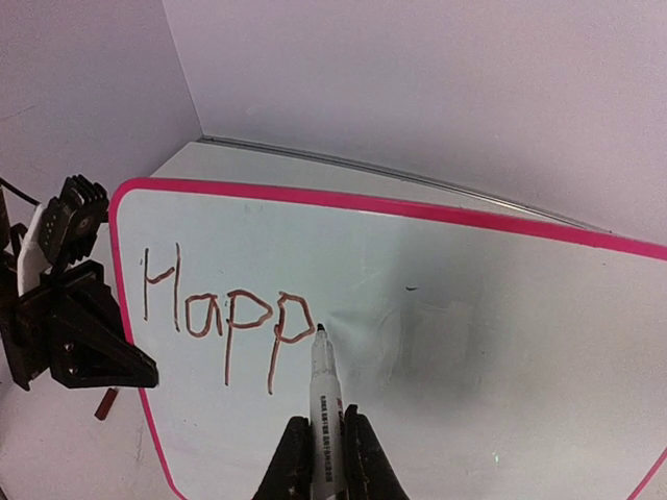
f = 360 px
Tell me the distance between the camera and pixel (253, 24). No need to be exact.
Approximately 525mm.

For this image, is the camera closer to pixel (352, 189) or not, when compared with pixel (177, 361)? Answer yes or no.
no

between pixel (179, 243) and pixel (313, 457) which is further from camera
I think pixel (179, 243).

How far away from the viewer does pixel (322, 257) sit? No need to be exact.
I'd say 151mm.

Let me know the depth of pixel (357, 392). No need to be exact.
Around 165mm.

